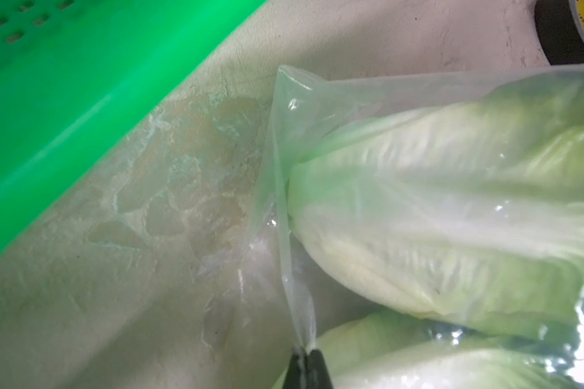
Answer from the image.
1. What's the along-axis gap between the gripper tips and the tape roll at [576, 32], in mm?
267
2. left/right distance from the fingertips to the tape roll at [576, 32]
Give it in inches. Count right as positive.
+10.5
